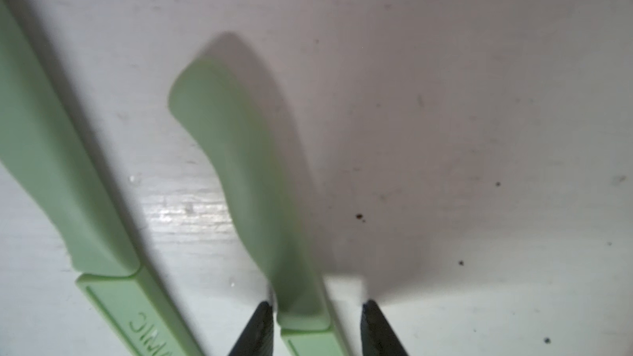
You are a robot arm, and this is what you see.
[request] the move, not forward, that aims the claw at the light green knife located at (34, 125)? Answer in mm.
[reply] 67 to the left, then 67 up
